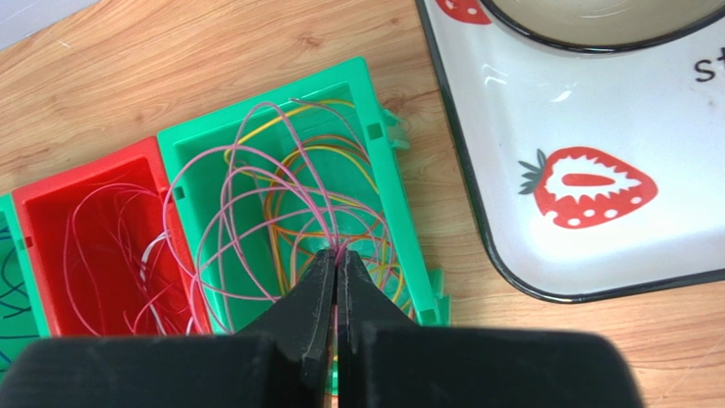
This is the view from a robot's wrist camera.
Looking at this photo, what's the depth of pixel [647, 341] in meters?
roughly 0.248 metres
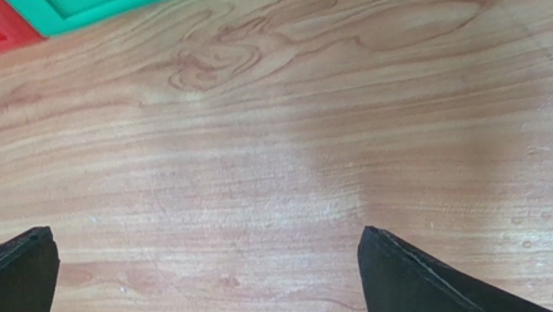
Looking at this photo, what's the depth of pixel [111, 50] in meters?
roughly 0.257 metres
